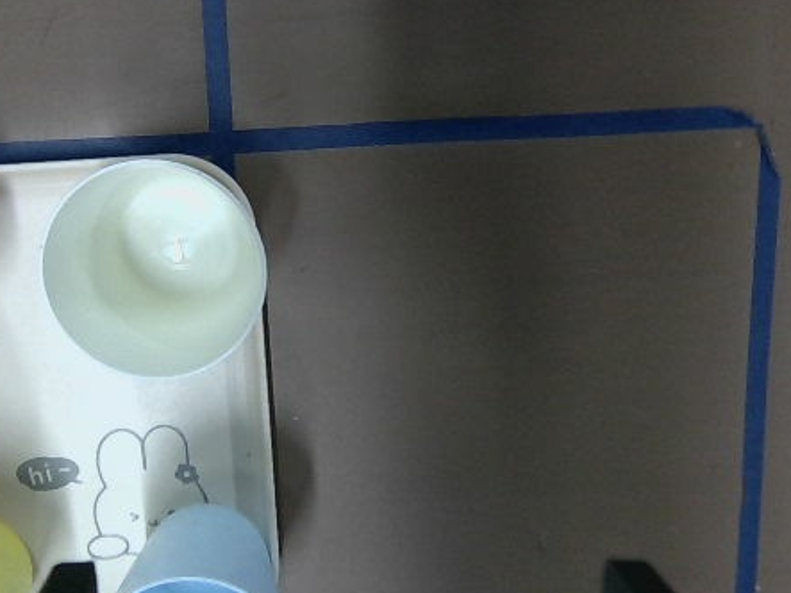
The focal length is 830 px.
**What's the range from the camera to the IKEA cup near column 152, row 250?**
0.364 metres

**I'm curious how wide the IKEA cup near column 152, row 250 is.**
0.087 metres

